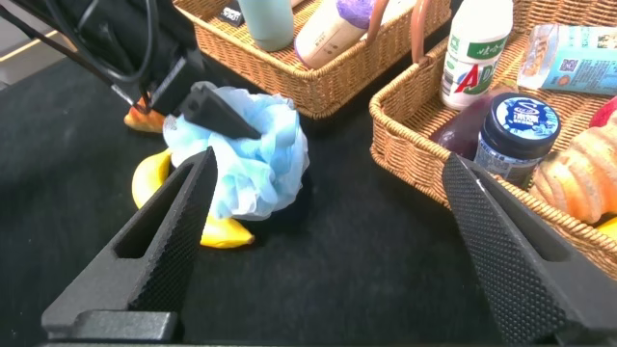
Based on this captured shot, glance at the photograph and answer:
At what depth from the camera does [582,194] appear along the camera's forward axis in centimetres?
21.7

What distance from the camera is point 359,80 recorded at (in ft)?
1.330

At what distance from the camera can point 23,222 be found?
38.0 cm

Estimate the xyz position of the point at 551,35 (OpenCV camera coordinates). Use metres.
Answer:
(0.256, -0.148, 0.324)

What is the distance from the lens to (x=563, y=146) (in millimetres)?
307

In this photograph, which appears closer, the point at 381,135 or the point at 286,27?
the point at 381,135

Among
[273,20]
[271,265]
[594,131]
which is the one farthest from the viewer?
[273,20]

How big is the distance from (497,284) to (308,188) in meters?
0.261

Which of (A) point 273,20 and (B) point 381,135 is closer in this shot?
(B) point 381,135

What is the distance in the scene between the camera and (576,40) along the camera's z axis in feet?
1.019

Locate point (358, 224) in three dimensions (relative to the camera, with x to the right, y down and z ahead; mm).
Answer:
(50, 46, 306)

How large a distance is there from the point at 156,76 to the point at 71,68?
0.511m

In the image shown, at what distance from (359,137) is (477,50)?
146mm

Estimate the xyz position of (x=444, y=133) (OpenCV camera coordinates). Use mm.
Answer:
(130, -41, 293)

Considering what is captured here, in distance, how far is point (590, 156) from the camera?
216 millimetres

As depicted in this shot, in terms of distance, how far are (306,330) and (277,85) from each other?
0.299 m

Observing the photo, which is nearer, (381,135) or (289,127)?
(289,127)

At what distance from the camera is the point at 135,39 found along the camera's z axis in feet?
0.755

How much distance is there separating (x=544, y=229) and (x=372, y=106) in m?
0.233

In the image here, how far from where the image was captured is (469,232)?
104 mm

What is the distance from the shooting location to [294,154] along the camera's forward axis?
11.22 inches

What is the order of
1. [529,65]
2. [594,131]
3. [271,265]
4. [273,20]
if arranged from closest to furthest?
[594,131], [271,265], [529,65], [273,20]

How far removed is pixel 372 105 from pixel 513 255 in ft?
0.781
